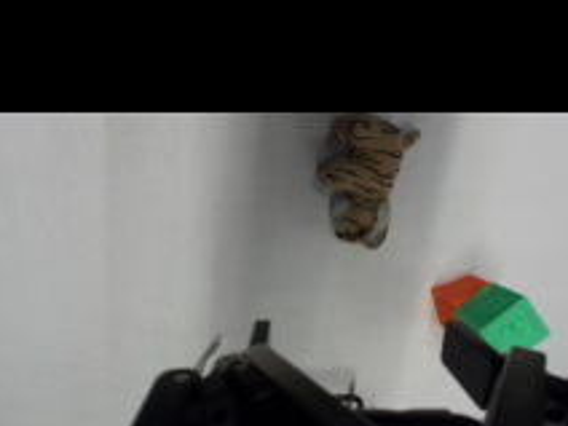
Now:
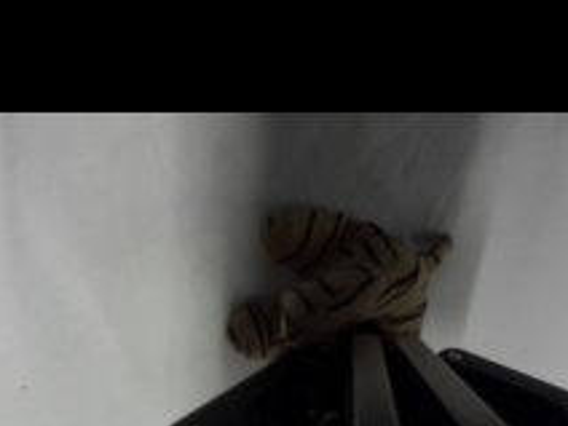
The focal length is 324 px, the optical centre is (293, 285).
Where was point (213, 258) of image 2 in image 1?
[307, 139]
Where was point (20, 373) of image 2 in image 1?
[214, 195]
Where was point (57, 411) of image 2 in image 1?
[228, 216]
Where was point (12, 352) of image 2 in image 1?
[212, 184]
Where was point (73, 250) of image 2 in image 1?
[246, 133]
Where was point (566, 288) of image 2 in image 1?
[465, 159]
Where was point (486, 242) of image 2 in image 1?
[428, 135]
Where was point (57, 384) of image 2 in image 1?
[230, 202]
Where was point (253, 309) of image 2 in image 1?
[326, 161]
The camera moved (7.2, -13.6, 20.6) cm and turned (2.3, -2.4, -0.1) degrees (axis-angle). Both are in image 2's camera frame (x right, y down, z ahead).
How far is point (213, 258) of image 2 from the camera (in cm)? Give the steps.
Match in image 1: (307, 139)
Lens distortion: small
Corrected for the turn = (307, 139) rotated by (-2.3, 2.4, 0.1) degrees = (321, 154)
Disparity in x = 321 − 213 = 108 px
Pixels from centre = 321 − 293 = 28 px
Depth = (focal length × move right − pixels from centre × move ahead) ÷ disparity = (324 × 7.2 − 28 × 20.6) ÷ 108 = (2332.8 − 576.8) ÷ 108 = 1756 ÷ 108 = 16.3 cm
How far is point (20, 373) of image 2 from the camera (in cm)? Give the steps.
Match in image 1: (214, 195)
Lens distortion: small
Corrected for the turn = (214, 195) rotated by (-2.3, 2.4, 0.1) degrees = (229, 209)
Disparity in x = 229 − 20 = 209 px
Pixels from centre = 229 − 293 = -64 px
Depth = (focal length × move right − pixels from centre × move ahead) ÷ disparity = (324 × 7.2 − (-64) × 20.6) ÷ 209 = (2332.8 − (-1318.4)) ÷ 209 = 3651.2 ÷ 209 = 17.5 cm
